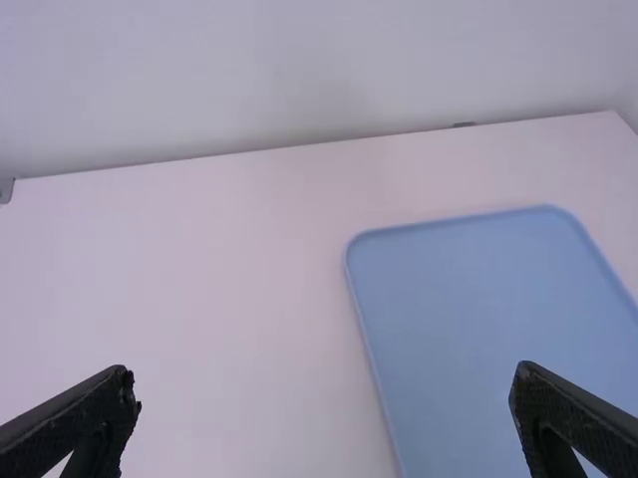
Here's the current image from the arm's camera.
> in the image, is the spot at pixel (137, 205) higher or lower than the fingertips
higher
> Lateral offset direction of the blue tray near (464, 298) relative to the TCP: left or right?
right
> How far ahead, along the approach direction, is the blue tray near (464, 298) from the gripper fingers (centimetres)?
about 24.8 centimetres
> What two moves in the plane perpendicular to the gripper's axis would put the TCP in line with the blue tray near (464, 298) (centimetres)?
13.8 centimetres right; 14.1 centimetres down
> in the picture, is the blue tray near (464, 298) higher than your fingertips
yes
